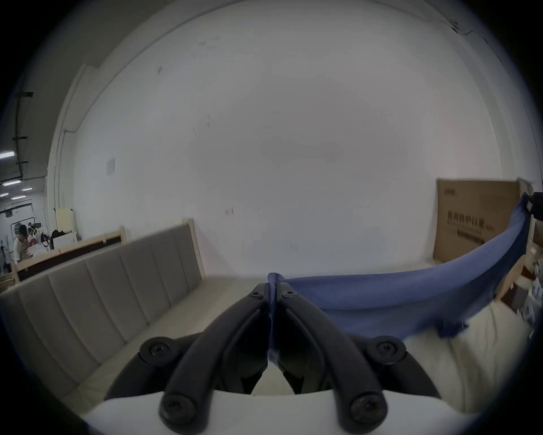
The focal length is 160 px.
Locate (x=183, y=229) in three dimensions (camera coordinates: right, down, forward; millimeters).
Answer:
(-505, 64, 835)

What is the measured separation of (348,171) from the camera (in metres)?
0.728

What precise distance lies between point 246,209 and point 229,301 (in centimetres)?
47.3

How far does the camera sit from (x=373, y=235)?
29.52 inches

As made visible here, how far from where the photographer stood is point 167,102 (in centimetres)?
82.1

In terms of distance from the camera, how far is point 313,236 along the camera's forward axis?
81.0 cm

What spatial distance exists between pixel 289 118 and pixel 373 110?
483 mm

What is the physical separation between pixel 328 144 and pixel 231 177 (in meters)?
0.537

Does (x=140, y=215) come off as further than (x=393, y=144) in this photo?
Yes

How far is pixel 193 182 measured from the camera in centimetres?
87.9

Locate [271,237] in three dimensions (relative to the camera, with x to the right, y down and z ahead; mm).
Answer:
(1, 103, 851)

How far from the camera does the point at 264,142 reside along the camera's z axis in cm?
77.9

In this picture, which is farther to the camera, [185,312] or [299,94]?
[299,94]

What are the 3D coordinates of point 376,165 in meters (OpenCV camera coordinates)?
(0.540, -0.270, 0.692)

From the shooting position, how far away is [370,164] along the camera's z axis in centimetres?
69.7

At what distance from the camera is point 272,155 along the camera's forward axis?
78.3 cm

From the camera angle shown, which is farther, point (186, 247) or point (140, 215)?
point (140, 215)

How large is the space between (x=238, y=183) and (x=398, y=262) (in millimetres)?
1027

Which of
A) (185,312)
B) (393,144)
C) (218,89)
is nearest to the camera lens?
(185,312)

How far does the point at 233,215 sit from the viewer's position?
2.854ft

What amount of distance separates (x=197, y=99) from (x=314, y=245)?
3.814 ft

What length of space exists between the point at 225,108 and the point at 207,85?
27.9 cm

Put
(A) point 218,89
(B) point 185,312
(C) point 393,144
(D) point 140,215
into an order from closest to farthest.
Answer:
(B) point 185,312 < (C) point 393,144 < (A) point 218,89 < (D) point 140,215
